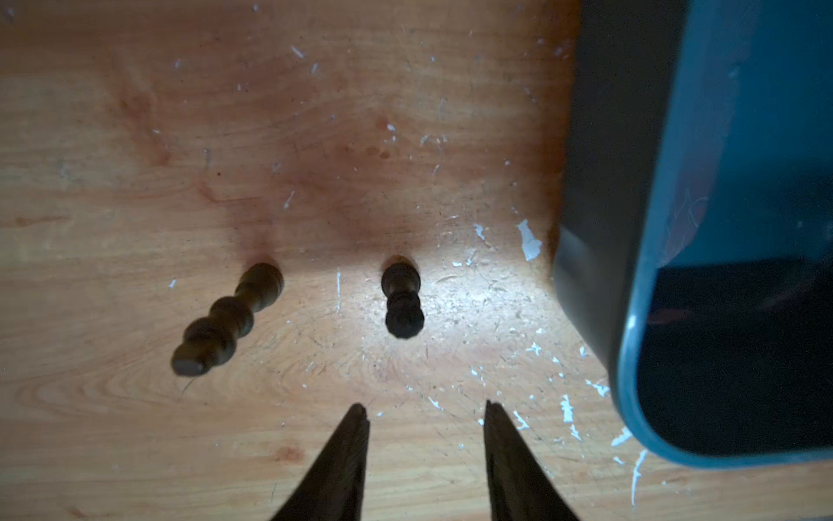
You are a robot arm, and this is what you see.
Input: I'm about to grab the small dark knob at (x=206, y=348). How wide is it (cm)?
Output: 1.5 centimetres
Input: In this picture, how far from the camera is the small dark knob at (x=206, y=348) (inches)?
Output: 3.5 inches
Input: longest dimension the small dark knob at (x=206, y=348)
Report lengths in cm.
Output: 5.3 centimetres
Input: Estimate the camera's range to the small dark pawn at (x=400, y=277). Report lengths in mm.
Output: 128 millimetres
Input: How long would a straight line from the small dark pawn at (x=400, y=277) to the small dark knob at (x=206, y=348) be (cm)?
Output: 7.1 centimetres
